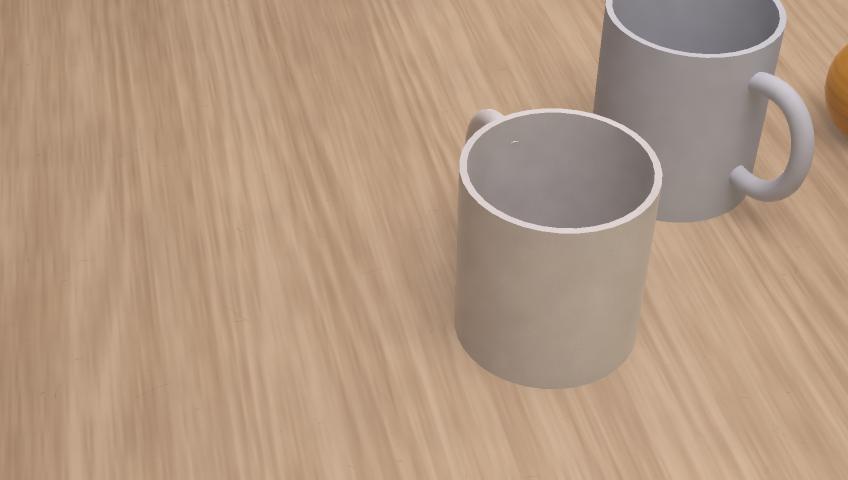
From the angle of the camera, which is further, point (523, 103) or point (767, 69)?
point (523, 103)

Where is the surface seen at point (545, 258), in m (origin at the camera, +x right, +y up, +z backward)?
(0.046, -0.007, -0.494)

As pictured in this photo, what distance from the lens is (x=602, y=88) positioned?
609mm

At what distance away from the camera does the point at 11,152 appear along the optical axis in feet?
2.167

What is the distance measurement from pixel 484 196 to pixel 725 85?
119 millimetres

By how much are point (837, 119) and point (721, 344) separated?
16.5cm

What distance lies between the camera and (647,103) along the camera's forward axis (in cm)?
58.5

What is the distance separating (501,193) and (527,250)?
74 millimetres

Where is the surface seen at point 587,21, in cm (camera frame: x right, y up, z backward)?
(9.6, 12.9, -76.0)

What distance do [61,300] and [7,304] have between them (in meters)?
0.024

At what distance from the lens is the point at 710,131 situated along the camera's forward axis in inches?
23.13

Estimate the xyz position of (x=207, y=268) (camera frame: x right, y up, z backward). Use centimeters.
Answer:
(-10.0, -1.3, -59.6)

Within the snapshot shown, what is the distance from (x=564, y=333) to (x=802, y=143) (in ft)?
0.470

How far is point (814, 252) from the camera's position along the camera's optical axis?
23.91 inches

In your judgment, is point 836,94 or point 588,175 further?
point 836,94

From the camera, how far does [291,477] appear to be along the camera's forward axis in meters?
0.505

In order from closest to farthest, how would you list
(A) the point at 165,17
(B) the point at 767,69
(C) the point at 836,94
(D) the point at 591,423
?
(D) the point at 591,423 < (B) the point at 767,69 < (C) the point at 836,94 < (A) the point at 165,17

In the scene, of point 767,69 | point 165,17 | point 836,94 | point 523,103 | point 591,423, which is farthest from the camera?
point 165,17

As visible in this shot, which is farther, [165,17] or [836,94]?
[165,17]

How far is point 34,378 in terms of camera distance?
1.782 ft

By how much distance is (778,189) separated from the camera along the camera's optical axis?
58.8cm

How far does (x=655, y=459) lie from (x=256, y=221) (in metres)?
0.225

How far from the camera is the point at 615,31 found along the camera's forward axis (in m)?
0.582
